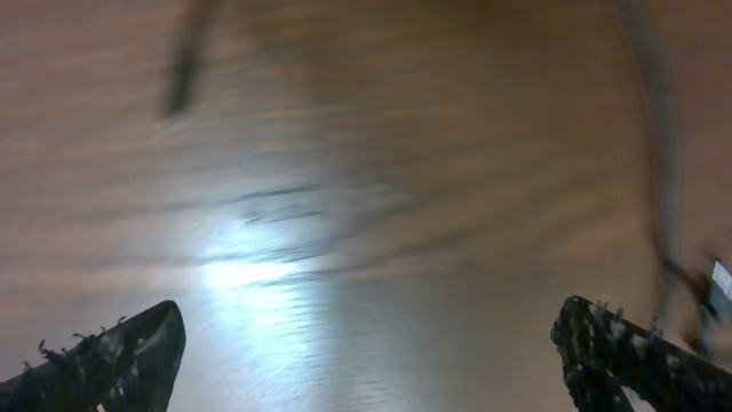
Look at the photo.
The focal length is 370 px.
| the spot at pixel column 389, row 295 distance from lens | 20.3 centimetres. |
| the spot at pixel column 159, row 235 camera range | 18.2 centimetres. |
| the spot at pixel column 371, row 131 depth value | 17.1 centimetres. |
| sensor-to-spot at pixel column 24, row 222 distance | 17.5 centimetres. |
